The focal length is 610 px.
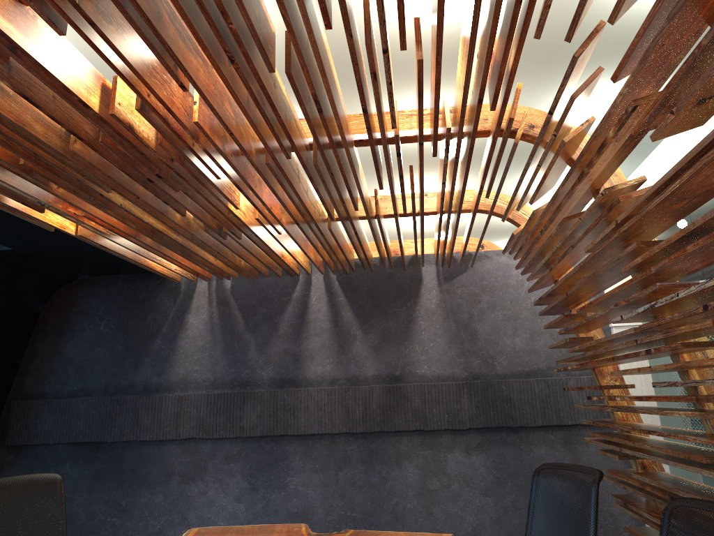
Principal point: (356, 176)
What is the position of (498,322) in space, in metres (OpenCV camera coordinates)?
(1.50, 1.54, 6.45)

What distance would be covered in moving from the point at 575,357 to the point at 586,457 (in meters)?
2.24

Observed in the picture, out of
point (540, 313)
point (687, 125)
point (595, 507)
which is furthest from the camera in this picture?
point (540, 313)

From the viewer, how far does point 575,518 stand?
316 centimetres

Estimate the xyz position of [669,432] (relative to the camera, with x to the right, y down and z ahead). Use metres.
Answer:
(1.63, 1.33, 3.18)

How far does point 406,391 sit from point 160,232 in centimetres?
304

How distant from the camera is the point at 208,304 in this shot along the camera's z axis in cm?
684

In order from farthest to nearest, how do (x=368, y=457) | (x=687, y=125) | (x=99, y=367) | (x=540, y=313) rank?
1. (x=99, y=367)
2. (x=368, y=457)
3. (x=540, y=313)
4. (x=687, y=125)

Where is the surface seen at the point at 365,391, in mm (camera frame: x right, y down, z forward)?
(83, 2225, 6335)

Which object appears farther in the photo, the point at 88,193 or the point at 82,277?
the point at 82,277

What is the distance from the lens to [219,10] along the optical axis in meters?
2.14

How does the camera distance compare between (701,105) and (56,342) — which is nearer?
(701,105)

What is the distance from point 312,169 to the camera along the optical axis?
3.82 meters

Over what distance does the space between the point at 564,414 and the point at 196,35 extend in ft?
17.9

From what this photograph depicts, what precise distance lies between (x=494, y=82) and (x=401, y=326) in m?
4.26

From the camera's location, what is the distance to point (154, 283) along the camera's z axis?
275 inches

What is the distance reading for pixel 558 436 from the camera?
237 inches

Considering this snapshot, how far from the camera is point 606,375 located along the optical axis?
4652 millimetres

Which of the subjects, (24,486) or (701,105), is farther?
(24,486)

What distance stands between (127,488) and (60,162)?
174 inches

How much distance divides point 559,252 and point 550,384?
2.60m

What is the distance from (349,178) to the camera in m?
4.02

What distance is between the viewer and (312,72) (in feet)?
8.77
